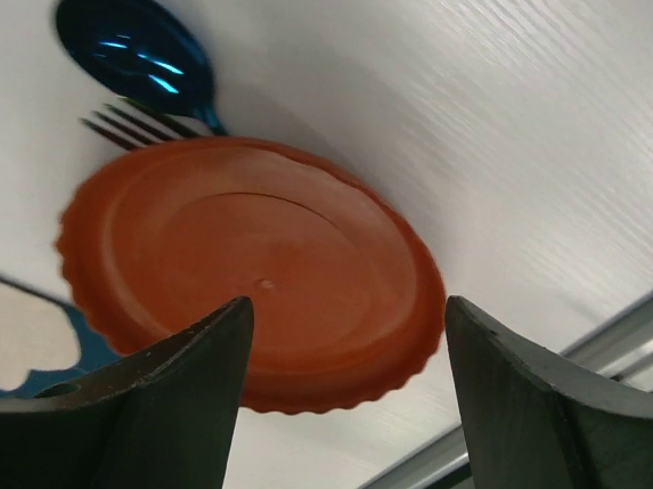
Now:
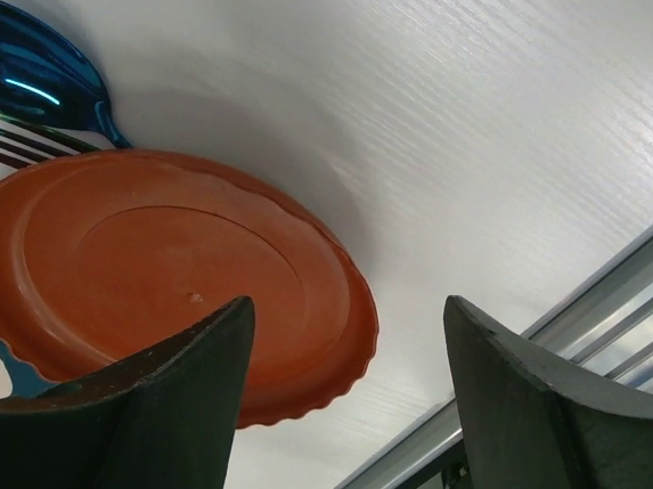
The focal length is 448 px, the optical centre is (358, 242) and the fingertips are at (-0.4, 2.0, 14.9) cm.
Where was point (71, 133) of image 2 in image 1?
[178, 119]
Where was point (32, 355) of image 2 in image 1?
[107, 326]
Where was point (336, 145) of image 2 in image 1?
[424, 145]
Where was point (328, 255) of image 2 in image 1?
[401, 249]
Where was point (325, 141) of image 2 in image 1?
[414, 141]
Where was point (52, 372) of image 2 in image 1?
[123, 344]
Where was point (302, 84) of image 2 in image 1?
[399, 86]
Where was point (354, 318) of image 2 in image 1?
[421, 313]
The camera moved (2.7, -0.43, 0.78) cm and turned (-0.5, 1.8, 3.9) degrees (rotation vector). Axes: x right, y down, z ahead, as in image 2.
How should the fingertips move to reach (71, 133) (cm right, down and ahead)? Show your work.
Same point in image 1: (178, 119)
Lens distortion: small
Corrected for the turn = (178, 119) rotated by (0.5, -1.8, -3.9) degrees = (153, 126)
Parallax in x = 153 - 71 = 82 px
Pixels from centre = 153 - 358 = -205 px
Depth = (focal length * move right - pixels from centre * move ahead) / parallax = (448 * 2.7 - (-205) * 0.78) / 82 = (1209.6 - (-159.9)) / 82 = 1369.5 / 82 = 16.7 cm
Right of the camera ≈ -10.9 cm
Down from the camera ≈ -4.1 cm
Offset = (right, down, depth) - fingertips = (-10.9, -4.1, 16.7) - (-0.4, 2.0, 14.9) = (-10.5, -6.1, 1.8) cm
If I closed now, would that point be between the fingertips? no
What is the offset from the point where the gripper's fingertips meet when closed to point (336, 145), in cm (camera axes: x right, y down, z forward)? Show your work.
Same point in image 1: (424, 145)
Lens distortion: small
Corrected for the turn = (424, 145) rotated by (0.5, -1.8, -3.9) degrees = (403, 138)
Parallax in x = 403 - 336 = 67 px
Pixels from centre = 403 - 358 = 45 px
Depth = (focal length * move right - pixels from centre * move ahead) / parallax = (448 * 2.7 - 45 * 0.78) / 67 = (1209.6 - 35.1) / 67 = 1174.5 / 67 = 17.5 cm
Right of the camera = (x - centre x) * depth / focal length = (336 - 358) * 17.5 / 448 = -0.9 cm
Down from the camera = (y - centre y) * depth / focal length = (145 - 242) * 17.5 / 448 = -3.8 cm
Offset = (right, down, depth) - fingertips = (-0.9, -3.8, 17.5) - (-0.4, 2.0, 14.9) = (-0.5, -5.8, 2.6) cm
If I closed now, would that point be between the fingertips? no
